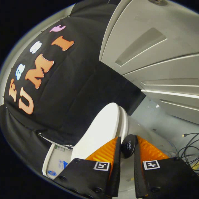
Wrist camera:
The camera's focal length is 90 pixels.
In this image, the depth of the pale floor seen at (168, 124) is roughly seventeen inches.
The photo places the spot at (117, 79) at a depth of forty-one inches.
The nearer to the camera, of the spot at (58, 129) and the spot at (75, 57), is the spot at (75, 57).
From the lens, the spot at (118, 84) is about forty-two inches away.
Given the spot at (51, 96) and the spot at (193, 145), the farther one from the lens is the spot at (51, 96).
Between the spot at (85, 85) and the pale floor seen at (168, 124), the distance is thirty-six inches.
